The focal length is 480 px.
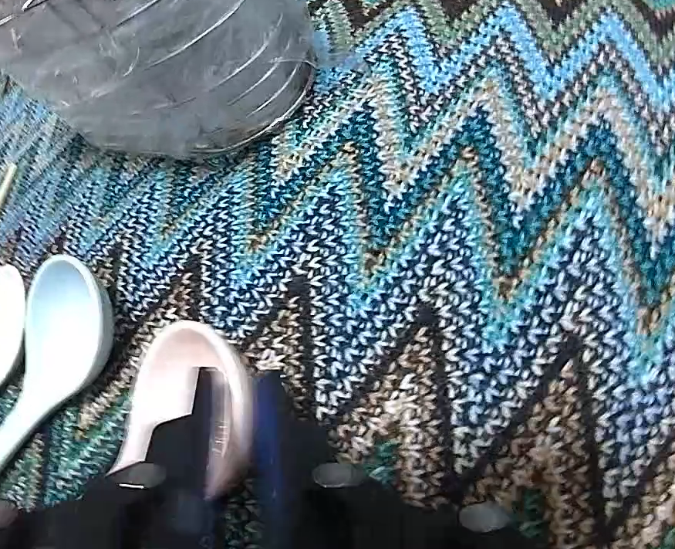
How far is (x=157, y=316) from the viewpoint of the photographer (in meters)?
0.161

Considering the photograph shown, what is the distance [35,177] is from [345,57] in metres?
0.186

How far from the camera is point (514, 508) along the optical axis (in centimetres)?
10.3

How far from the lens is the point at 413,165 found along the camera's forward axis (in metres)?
0.154

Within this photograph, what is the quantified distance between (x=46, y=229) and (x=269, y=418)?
17.4 centimetres

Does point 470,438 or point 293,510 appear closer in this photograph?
point 293,510

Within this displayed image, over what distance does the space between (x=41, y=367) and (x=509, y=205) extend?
0.567 ft

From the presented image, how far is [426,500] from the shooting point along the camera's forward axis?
0.365 feet

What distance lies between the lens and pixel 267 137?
181 mm

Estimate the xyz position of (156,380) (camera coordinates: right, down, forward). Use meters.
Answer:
(-0.051, 0.031, 0.126)

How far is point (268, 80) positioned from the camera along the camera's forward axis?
0.158 metres

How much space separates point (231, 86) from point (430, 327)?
0.102m

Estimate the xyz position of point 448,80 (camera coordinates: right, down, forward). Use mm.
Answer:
(44, -70, 163)

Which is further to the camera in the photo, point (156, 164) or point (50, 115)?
point (50, 115)

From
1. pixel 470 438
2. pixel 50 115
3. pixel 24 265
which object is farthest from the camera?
pixel 50 115

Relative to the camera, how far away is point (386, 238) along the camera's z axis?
147mm

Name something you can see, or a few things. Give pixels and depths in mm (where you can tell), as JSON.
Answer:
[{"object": "clear-lined wire utensil basket", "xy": [151, 45]}, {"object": "pinkish-white ceramic soup spoon", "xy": [182, 361], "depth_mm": 126}]

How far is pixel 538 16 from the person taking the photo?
0.161 m
